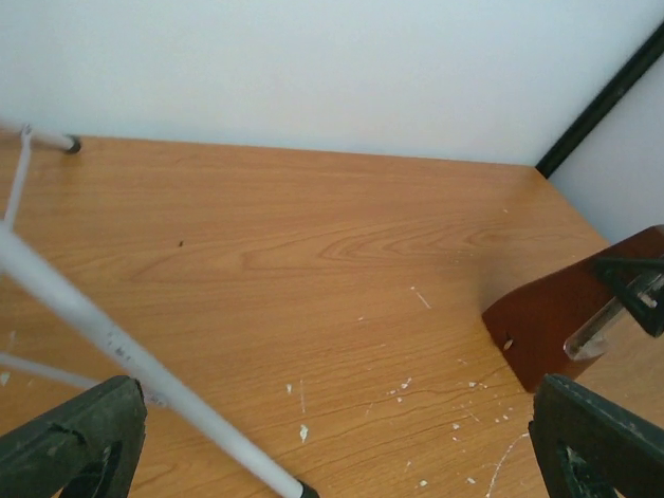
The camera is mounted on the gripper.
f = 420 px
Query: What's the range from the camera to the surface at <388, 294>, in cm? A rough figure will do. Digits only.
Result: 47
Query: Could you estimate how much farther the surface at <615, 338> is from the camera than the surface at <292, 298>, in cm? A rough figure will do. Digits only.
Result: 15
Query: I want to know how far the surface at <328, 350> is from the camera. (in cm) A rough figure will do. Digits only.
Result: 40
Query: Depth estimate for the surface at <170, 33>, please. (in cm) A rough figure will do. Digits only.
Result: 43
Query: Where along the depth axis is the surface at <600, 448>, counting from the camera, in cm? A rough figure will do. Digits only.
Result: 7
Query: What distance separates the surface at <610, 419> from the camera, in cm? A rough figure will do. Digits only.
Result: 7
